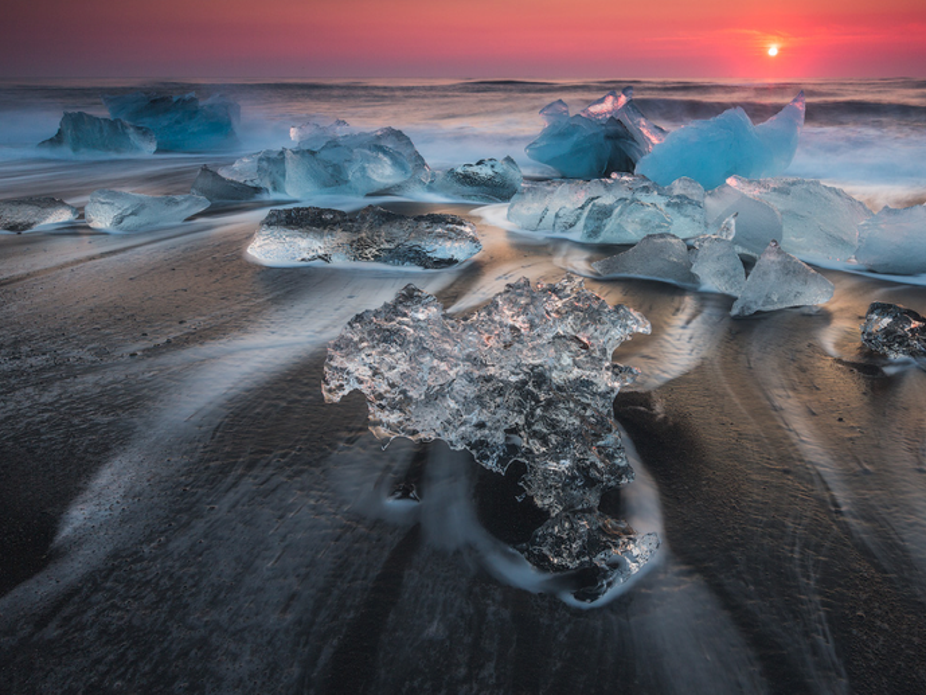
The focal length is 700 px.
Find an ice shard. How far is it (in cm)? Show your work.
Position in the image: (511, 403)
Opposite edges: (387, 304), (656, 538)
Size in pixels = √((656 - 387)² + (538 - 304)²) = 357 px
Actual size ≈ 65.0 cm
Distance = focal length × actual size / size in pixels = 700 × 65.0 / 357 = 127.5 cm
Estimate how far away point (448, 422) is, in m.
1.273
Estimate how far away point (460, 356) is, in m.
1.303
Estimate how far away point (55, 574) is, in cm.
105.3
